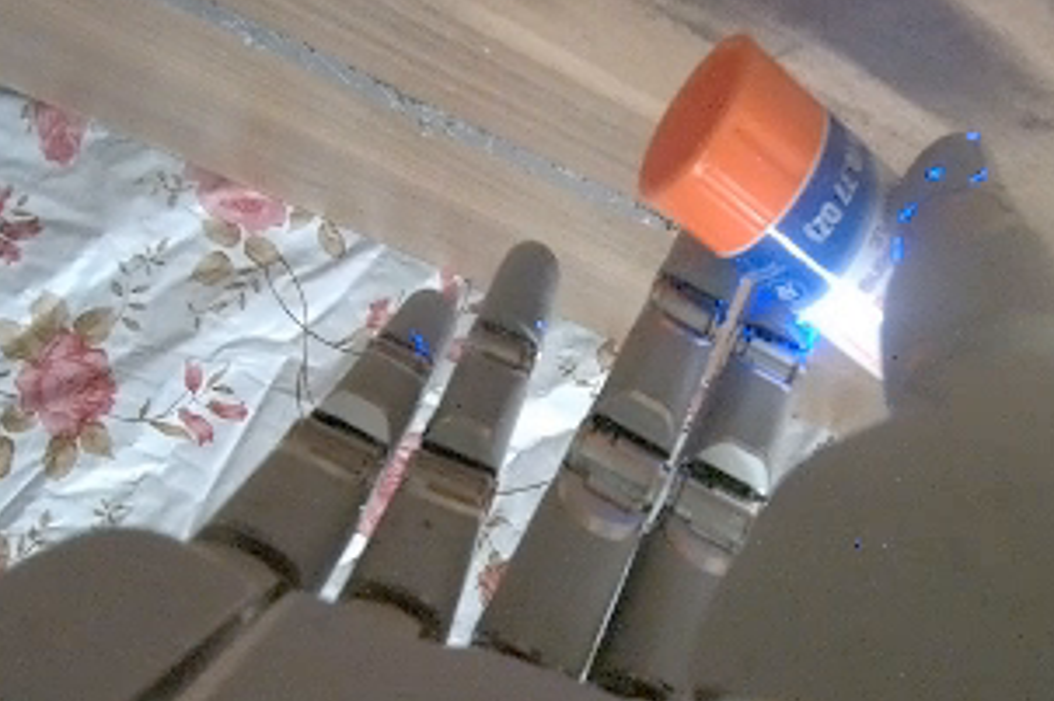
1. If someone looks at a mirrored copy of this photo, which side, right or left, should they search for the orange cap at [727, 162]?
left
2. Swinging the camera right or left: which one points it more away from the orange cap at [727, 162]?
left
